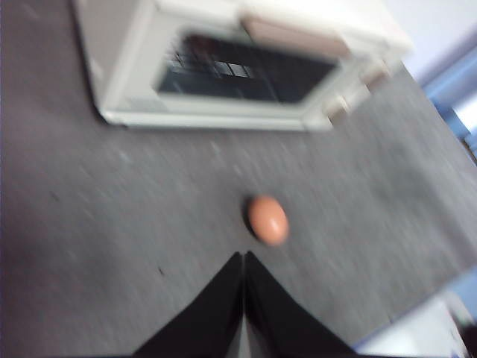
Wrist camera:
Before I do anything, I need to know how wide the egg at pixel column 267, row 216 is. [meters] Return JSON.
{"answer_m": 0.045}
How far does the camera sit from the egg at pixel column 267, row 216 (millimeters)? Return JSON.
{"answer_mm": 393}
